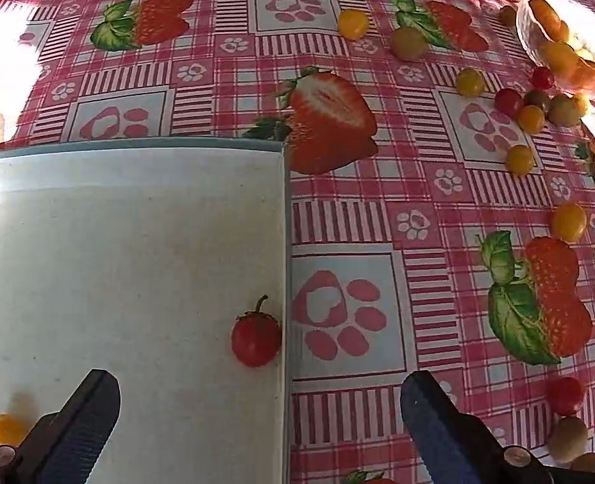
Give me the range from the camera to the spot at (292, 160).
Approx. 22.0 centimeters
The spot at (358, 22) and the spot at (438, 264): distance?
Approx. 18.1 centimeters
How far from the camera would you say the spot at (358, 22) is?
Approx. 25.5 centimeters
